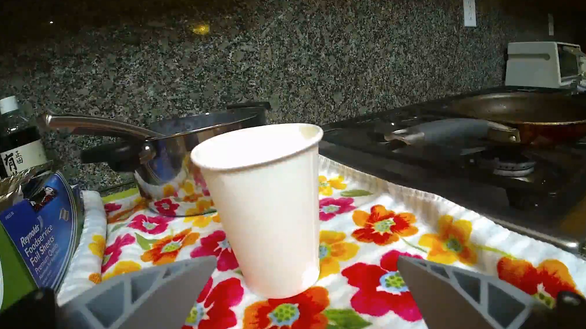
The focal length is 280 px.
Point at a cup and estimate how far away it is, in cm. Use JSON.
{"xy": [260, 171], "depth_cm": 14.7}
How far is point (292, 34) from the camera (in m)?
0.603
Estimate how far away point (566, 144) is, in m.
0.299
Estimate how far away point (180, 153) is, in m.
0.308
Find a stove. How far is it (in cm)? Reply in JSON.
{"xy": [547, 193], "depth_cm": 22.3}
